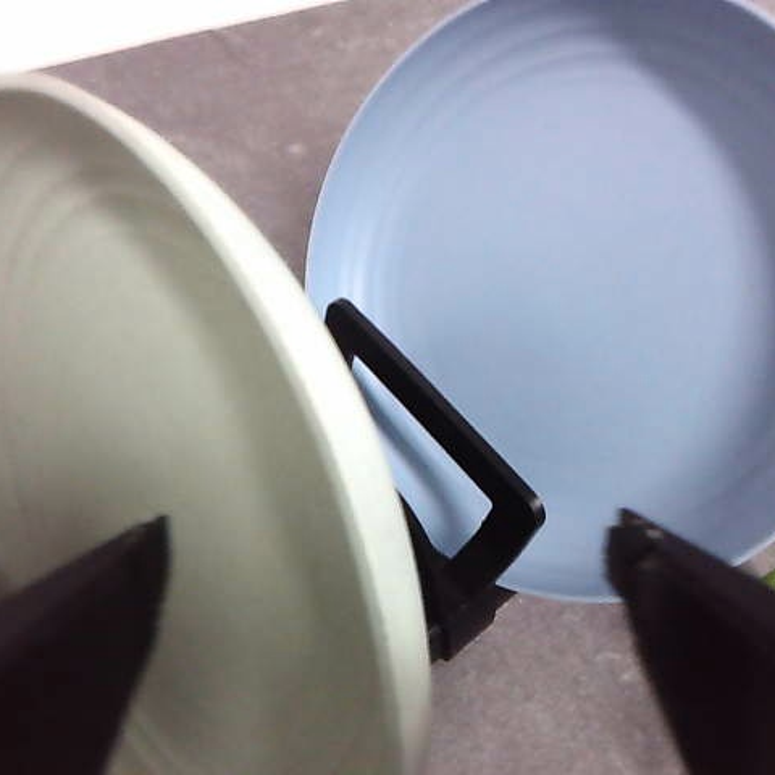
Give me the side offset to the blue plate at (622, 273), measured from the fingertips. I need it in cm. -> Should be 8.0 cm right.
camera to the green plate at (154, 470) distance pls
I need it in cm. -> It's about 16.7 cm away.
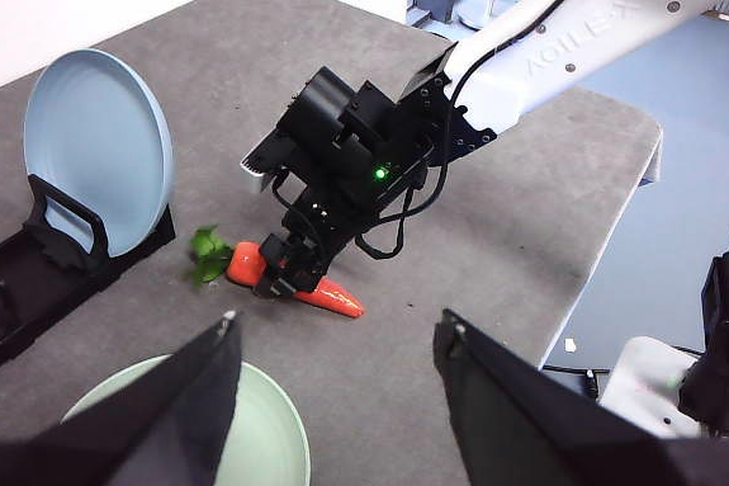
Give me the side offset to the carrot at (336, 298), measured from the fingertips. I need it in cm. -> Should be 0.4 cm left.
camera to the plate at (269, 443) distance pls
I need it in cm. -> It's about 46.2 cm away.
